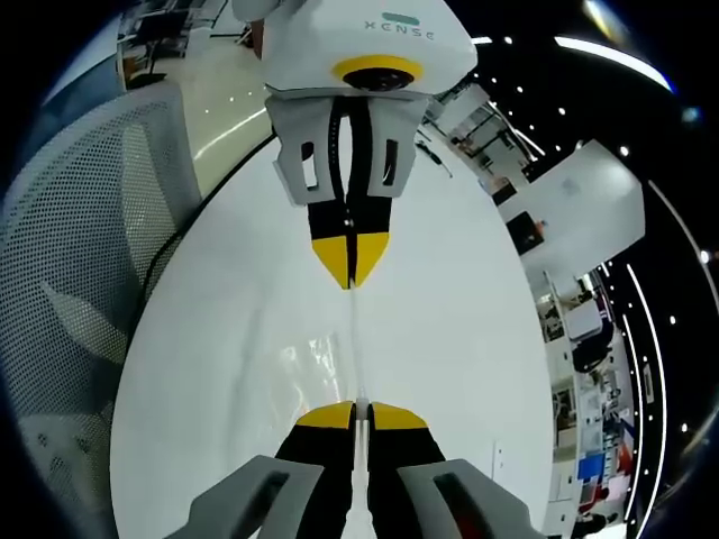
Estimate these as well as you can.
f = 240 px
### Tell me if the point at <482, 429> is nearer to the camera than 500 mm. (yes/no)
yes

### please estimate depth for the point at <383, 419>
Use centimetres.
It's about 9 cm away.

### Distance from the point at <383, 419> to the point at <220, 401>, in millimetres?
Straight line: 161 mm.

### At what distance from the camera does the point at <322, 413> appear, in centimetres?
Estimated at 9 cm.

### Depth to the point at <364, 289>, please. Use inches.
Roughly 13 in.

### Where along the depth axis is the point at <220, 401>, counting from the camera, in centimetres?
I'd say 17 cm.

